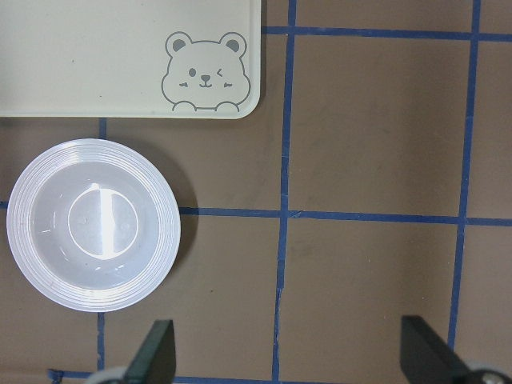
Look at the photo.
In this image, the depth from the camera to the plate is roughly 49.8 cm.
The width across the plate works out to 22.2 cm.
